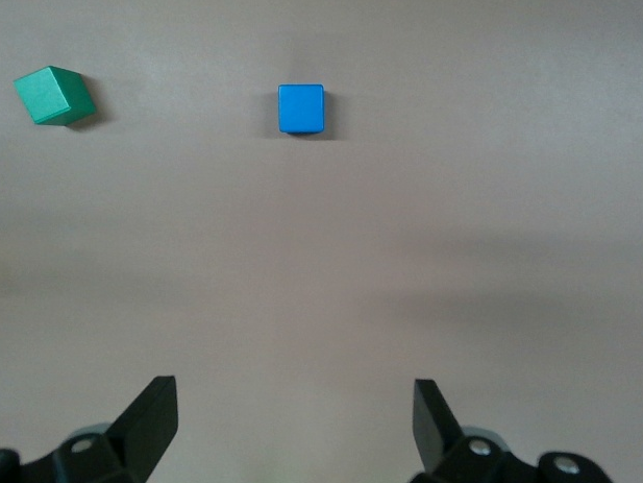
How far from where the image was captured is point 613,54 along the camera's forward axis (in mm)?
458

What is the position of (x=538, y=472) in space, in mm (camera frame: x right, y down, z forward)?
(54, 57, 99)

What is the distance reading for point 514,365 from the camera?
55.7cm

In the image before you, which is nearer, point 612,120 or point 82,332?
point 612,120

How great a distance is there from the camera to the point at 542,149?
0.49m

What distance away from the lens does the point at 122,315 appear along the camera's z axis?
0.56 meters

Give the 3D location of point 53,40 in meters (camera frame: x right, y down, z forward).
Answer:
(-0.319, -0.239, 0.480)

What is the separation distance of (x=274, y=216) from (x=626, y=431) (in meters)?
0.59

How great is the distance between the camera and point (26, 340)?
57.9 cm

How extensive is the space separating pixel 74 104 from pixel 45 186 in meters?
0.13

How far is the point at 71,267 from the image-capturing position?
0.55 meters

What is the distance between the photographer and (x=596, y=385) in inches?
22.00

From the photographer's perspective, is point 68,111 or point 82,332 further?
point 82,332

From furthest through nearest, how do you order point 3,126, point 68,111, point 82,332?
point 82,332, point 3,126, point 68,111

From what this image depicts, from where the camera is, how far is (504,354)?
553 mm

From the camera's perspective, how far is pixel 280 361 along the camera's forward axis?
0.57 meters

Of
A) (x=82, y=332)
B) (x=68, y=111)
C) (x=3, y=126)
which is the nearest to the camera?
(x=68, y=111)

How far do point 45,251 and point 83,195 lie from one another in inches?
3.94

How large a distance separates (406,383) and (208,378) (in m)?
0.28

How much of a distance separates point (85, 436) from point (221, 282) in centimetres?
43.8

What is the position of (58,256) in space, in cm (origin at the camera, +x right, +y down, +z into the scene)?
(-35.5, 2.0, 54.6)

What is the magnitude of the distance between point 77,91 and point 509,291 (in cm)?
59.1
